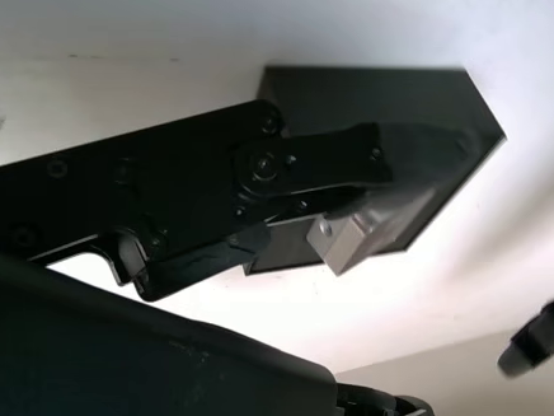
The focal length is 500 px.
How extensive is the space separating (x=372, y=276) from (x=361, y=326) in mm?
147

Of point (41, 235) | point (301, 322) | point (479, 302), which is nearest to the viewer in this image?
point (41, 235)

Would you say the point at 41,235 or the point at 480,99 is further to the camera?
the point at 480,99

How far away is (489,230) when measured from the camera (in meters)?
0.375

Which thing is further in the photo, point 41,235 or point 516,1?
point 516,1

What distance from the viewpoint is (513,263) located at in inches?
18.85

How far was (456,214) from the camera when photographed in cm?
32.7

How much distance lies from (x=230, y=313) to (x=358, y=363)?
15.59 inches

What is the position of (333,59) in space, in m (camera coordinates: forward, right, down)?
(0.178, 0.020, -0.052)

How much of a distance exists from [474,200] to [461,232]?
46mm

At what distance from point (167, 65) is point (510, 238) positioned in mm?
345

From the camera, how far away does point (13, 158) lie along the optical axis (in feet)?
0.569

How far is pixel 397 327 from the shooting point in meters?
0.576

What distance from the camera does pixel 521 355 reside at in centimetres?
31.4

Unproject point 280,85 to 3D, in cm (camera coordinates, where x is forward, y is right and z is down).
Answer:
(17.2, 0.1, -4.1)

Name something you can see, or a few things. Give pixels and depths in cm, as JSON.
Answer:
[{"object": "box", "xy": [393, 102], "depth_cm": 17.9}]

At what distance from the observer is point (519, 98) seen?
234 millimetres

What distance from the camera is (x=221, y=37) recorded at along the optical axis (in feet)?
0.516
